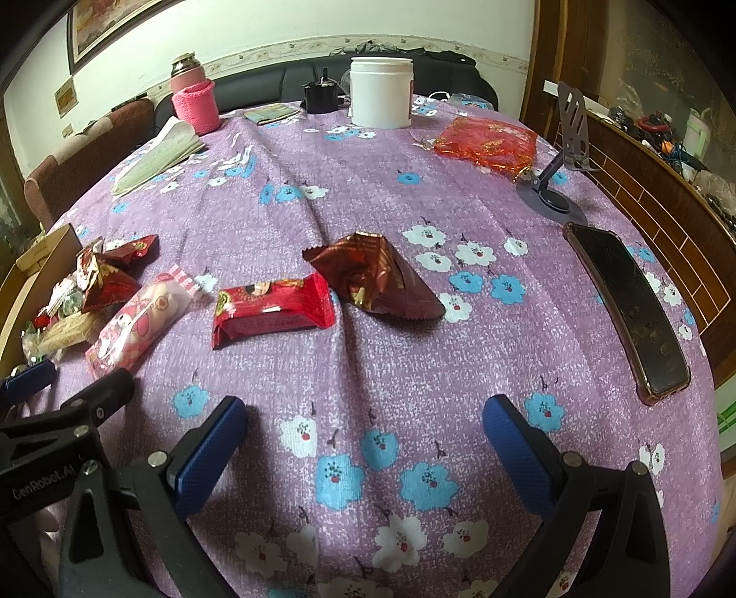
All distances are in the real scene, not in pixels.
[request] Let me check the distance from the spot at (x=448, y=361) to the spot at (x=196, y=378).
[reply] Around 122 millimeters.
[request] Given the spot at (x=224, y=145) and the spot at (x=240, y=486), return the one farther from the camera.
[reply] The spot at (x=224, y=145).
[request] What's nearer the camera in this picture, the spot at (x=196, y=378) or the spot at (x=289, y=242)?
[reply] The spot at (x=196, y=378).
